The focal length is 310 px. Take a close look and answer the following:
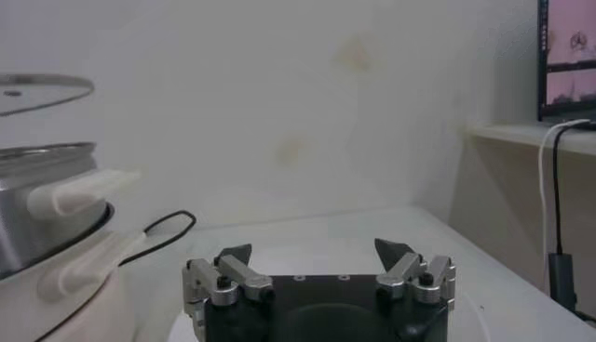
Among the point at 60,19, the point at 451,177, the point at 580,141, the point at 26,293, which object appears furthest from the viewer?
the point at 451,177

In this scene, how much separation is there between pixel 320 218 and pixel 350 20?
1.295ft

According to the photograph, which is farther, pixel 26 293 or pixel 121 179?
pixel 121 179

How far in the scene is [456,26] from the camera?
60.2 cm

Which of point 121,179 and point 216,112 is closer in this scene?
point 121,179

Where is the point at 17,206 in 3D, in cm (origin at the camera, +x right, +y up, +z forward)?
(-19.8, -2.1, 21.2)

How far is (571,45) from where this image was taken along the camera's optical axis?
56.7cm

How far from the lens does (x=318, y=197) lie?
25.88 inches

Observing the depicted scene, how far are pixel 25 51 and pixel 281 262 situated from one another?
23.49 inches

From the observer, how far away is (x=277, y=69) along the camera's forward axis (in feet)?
1.935

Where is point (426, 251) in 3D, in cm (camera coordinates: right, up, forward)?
(19.8, -11.7, 47.9)

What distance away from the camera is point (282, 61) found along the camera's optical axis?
588 mm

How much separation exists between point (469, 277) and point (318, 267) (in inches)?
8.08

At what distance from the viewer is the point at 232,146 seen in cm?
61.7

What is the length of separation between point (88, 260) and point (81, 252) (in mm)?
13

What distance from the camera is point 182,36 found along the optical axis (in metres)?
0.563

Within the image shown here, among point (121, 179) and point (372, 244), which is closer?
point (121, 179)

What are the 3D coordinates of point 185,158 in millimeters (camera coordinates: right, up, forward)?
(-230, 37, 615)

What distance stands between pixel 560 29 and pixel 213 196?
2.409 feet

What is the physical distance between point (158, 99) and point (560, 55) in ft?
2.491

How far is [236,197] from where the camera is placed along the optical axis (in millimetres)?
642

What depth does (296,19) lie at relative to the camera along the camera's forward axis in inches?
22.51

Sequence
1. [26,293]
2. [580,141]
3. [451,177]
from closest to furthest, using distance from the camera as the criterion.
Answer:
[26,293] < [580,141] < [451,177]
